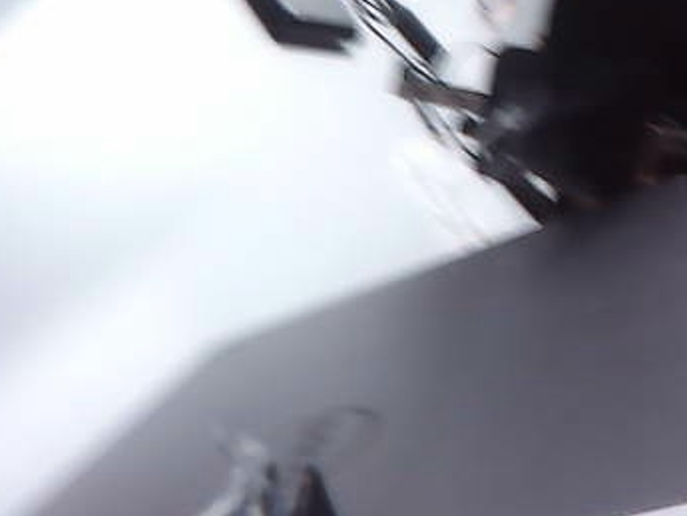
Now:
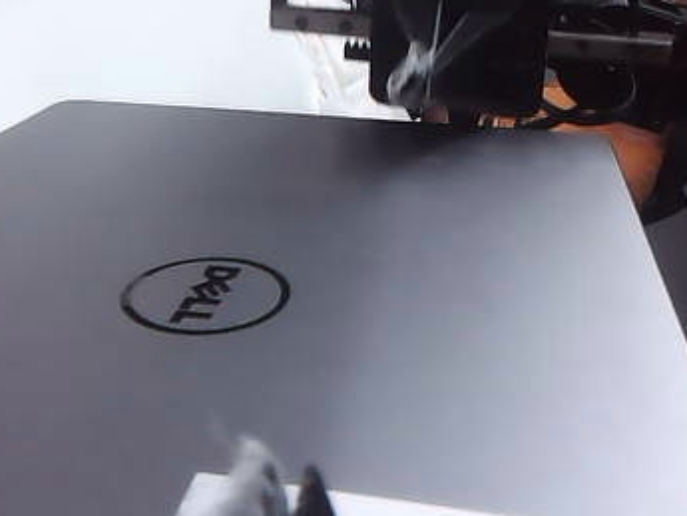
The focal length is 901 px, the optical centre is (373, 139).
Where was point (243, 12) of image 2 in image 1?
[382, 212]
